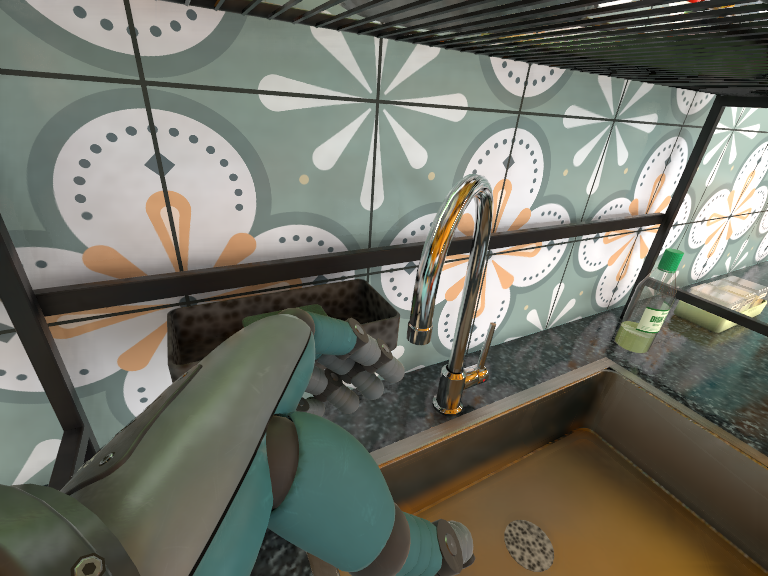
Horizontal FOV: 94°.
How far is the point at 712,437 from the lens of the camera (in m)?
0.626

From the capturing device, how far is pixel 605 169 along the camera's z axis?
727mm

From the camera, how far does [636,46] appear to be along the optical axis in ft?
1.057

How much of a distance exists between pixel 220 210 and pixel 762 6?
46.0cm

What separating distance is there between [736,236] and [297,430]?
166.7 cm

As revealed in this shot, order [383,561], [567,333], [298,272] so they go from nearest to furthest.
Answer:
[383,561], [298,272], [567,333]

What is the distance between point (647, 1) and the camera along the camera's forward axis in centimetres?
20.1

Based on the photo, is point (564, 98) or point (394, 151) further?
point (564, 98)

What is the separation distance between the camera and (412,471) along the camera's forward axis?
56.9cm

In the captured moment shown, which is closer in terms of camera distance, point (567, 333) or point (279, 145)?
point (279, 145)

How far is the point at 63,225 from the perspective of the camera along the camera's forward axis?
0.360 meters

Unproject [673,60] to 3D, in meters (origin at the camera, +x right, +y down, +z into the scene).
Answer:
(0.298, -0.234, 0.371)

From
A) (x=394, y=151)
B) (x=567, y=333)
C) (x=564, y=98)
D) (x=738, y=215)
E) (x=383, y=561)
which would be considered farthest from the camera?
(x=738, y=215)

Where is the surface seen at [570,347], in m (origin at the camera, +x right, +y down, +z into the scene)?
(0.429, 0.137, 0.829)

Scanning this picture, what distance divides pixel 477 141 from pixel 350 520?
560 mm

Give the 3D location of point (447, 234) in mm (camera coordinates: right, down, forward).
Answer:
(59, -50, 334)

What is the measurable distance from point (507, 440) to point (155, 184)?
69.1 centimetres

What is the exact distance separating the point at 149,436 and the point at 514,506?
0.745m

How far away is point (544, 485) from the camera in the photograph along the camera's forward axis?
2.297 ft

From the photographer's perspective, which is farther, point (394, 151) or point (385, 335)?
point (394, 151)

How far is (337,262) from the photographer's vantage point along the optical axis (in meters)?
0.481

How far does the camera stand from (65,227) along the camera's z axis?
36.1 cm

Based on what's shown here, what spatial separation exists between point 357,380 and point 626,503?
0.755m
